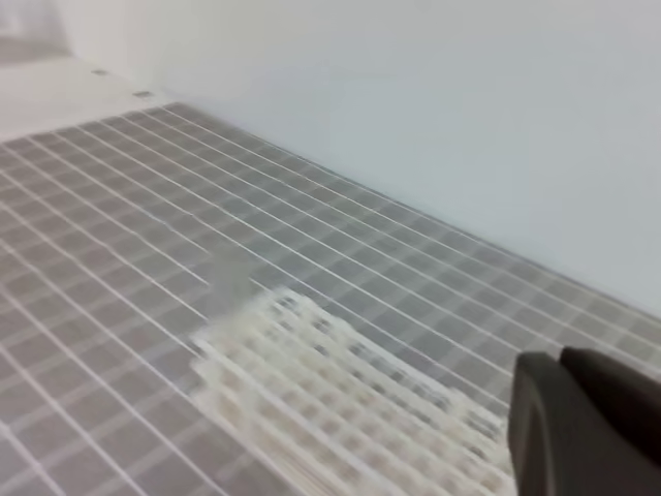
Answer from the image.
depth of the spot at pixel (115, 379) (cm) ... 52
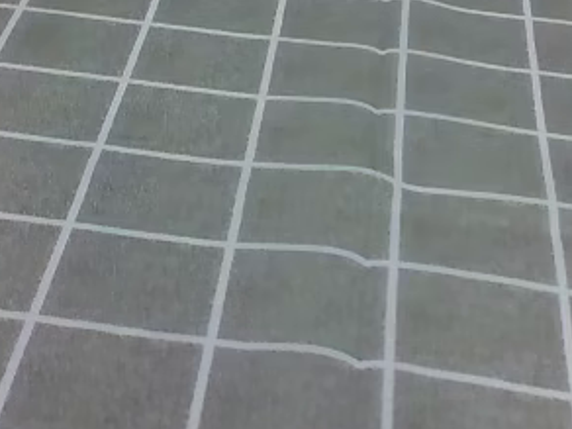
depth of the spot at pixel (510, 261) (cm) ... 34
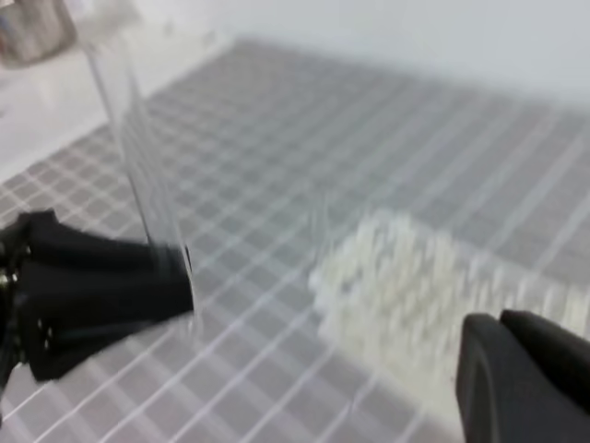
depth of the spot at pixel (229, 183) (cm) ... 73
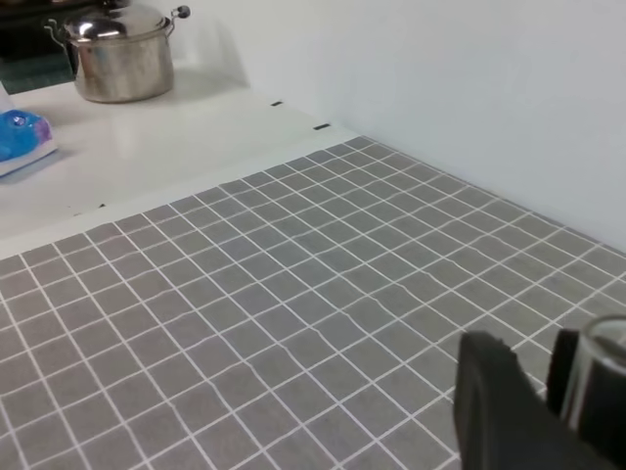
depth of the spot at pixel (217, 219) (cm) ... 78
